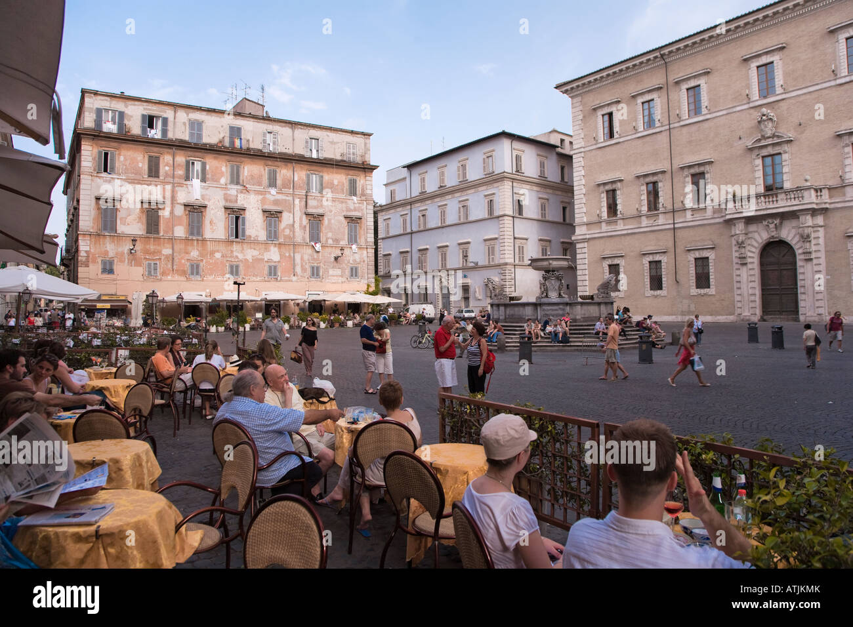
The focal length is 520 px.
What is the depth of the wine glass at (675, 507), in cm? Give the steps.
Opposite edges: (674, 487), (673, 527)
Actual size ≈ 20.8 cm
Apparent size = √((674 - 673)² + (527 - 487)²) = 40 px
Distance = focal length · actual size / apparent size = 520 · 20.8 / 40 = 270.4 cm
